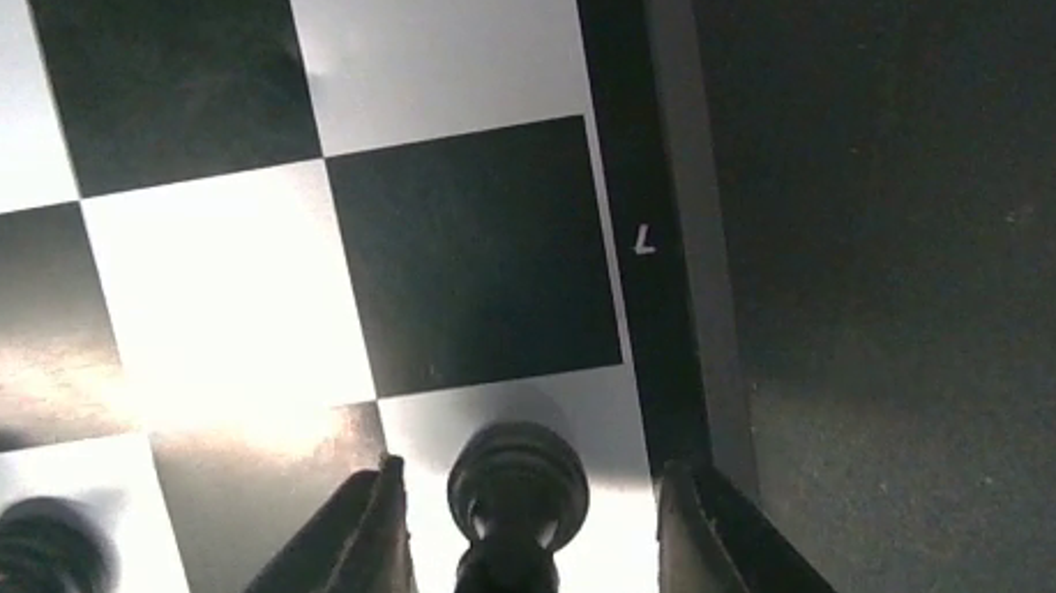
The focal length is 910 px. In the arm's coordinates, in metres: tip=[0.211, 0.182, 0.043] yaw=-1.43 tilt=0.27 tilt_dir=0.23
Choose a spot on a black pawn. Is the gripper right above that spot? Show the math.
Black pawn: at (519, 485)
Where the gripper would land: (533, 515)
Error right in the image ≈ -0.002 m
Error up in the image ≈ -0.003 m
Image right, in the arm's axes = (cos(yaw), sin(yaw)) = (cos(-1.43), sin(-1.43)) = (0.140, -0.990)
Image up, in the arm's axes = (-sin(yaw), cos(yaw)) = (0.990, 0.140)
Move = error right · image right + error up · image up = -0.002 · (0.140, -0.990) + (-0.003) · (0.990, 0.140) = (-0.003, 0.002) m
New position = tip + move = (0.211, 0.182) + (-0.003, 0.002) = (0.208, 0.184) m
Distance to move = √((-0.003)² + 0.002²) = 0.004 m
Lined up (within 0.02 m)? 0.004 < 0.02, so yes
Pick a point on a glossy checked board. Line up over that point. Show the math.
Glossy checked board: at (222, 151)
Where the gripper would land: (533, 515)
Error right in the image ≈ -0.038 m
Error up in the image ≈ 0.037 m
Image right, in the arm's axes = (cos(yaw), sin(yaw)) = (cos(-1.43), sin(-1.43)) = (0.140, -0.990)
Image up, in the arm's axes = (-sin(yaw), cos(yaw)) = (0.990, 0.140)
Move = error right · image right + error up · image up = -0.038 · (0.140, -0.990) + 0.037 · (0.990, 0.140) = (0.031, 0.043) m
New position = tip + move = (0.211, 0.182) + (0.031, 0.043) = (0.242, 0.225) m
Distance to move = √(0.031² + 0.043²) = 0.053 m
Lined up already (within 0.02 m)? 0.053 ≥ 0.02, so no
